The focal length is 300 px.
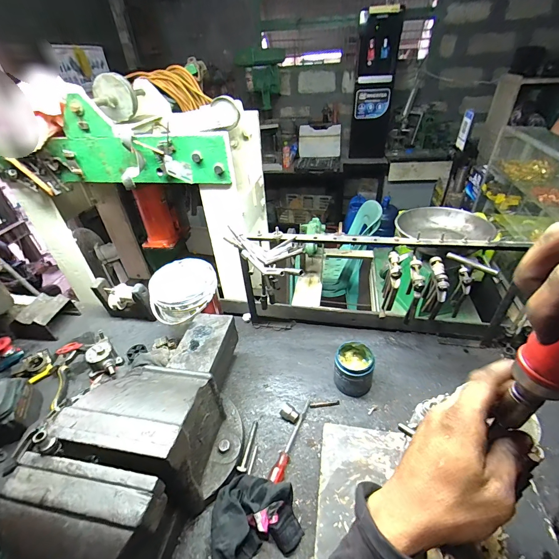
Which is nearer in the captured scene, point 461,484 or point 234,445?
point 461,484

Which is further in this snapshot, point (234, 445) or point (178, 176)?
point (178, 176)

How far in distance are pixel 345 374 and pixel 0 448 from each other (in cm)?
80.9

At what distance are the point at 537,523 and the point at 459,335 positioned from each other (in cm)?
42.2

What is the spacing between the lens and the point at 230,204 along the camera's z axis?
88.8cm

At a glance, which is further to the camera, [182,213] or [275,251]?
[182,213]

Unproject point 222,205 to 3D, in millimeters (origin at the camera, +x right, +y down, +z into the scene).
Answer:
(-167, -219, 886)

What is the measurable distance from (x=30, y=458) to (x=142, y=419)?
0.465 ft

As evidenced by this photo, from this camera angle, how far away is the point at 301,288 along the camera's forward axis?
1222 millimetres

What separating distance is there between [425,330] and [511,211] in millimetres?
602

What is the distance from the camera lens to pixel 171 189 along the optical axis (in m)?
1.099

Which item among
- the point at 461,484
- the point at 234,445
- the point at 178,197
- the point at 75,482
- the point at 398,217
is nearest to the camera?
the point at 461,484

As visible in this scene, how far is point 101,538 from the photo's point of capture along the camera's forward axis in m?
0.340

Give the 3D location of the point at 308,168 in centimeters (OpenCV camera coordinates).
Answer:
(26.1, -98.8, 267.8)

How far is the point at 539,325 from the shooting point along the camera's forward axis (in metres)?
0.168

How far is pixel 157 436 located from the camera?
41.5 centimetres

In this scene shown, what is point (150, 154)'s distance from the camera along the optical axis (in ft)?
2.633

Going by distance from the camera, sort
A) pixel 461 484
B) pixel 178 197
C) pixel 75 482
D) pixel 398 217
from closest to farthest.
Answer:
pixel 461 484
pixel 75 482
pixel 398 217
pixel 178 197

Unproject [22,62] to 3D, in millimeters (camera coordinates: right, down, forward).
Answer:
(-1654, -1397, 1935)

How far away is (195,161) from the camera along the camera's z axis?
0.794m

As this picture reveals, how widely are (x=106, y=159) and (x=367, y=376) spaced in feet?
2.957

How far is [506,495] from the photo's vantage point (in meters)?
0.212

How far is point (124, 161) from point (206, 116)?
10.23 inches
